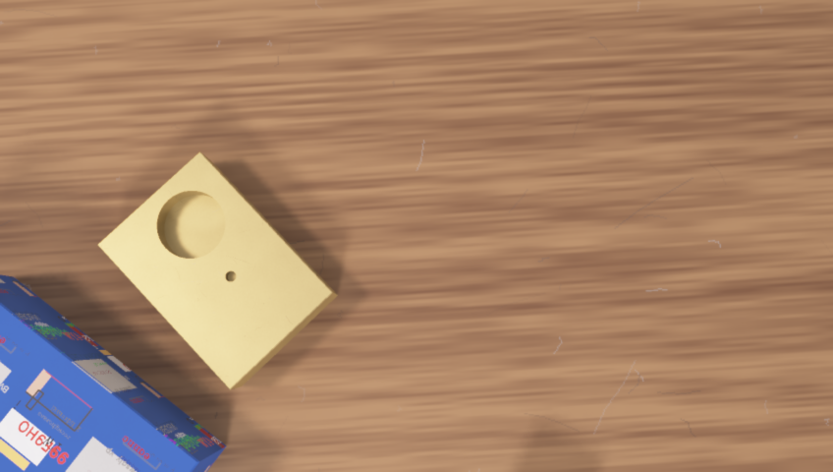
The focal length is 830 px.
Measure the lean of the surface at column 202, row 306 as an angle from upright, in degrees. 90
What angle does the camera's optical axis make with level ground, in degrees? 83
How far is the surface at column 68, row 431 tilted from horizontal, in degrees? 0
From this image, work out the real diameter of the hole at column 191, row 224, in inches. 1.4
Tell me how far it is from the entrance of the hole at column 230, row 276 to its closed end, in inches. 0.2
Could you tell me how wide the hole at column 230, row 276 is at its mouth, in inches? 0.2
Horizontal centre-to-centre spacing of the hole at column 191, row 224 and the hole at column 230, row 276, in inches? 1.4
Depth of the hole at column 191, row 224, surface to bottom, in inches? 0.5
